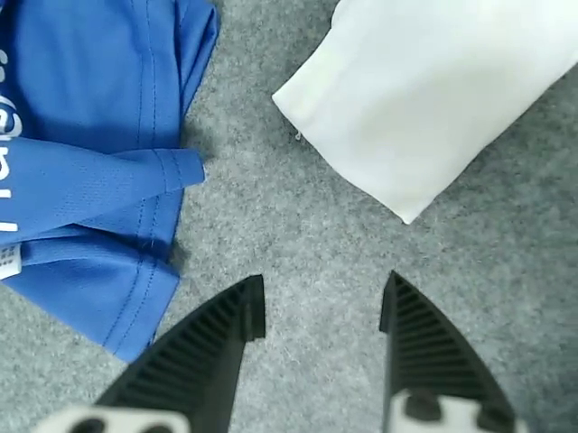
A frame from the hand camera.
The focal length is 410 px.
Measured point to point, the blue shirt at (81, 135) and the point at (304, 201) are 0.10 meters apart.
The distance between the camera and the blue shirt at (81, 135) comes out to 0.17 meters.
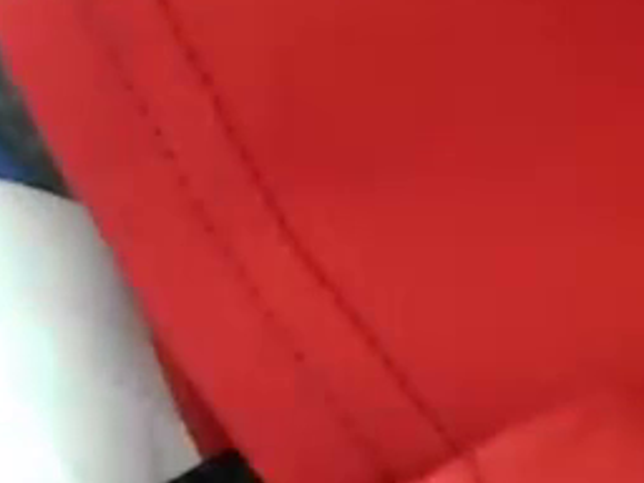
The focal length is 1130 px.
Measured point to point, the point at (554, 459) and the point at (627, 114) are 0.04 meters apart.
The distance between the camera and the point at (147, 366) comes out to 0.12 meters.
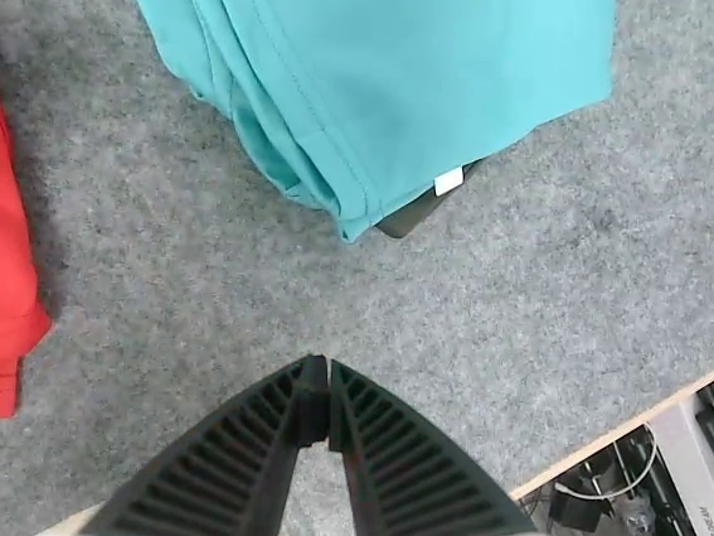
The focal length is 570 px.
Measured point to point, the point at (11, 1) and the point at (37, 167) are 0.07 meters apart.
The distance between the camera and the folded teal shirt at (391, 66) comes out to 0.22 meters.
